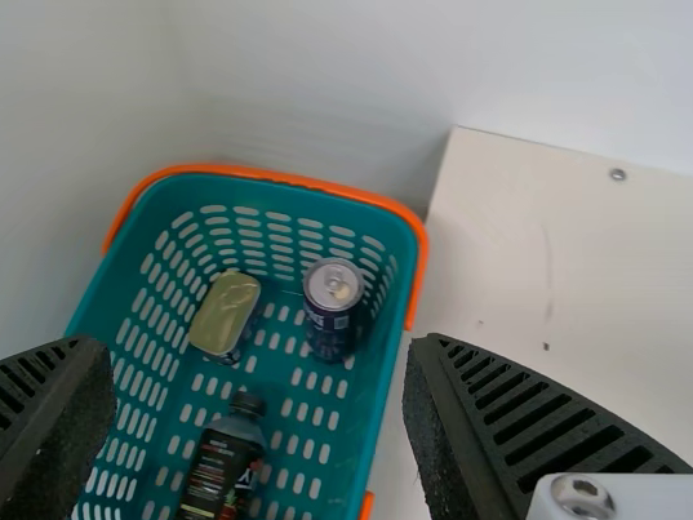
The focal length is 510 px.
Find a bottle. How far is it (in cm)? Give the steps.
Pixel: (220, 483)
Edges: (192, 468), (253, 489)
Span in the image = sqrt((253 - 192)**2 + (489 - 468)**2) = 65 px
True span ~ 6.2 cm
Depth = focal length * true span / span in the image = 510 * 6.2 / 65 = 48.6 cm
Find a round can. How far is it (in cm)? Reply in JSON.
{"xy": [334, 283], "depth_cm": 45.9}
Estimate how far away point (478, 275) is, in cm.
46.5
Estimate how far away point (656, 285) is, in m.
0.45
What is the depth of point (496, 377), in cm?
10.1
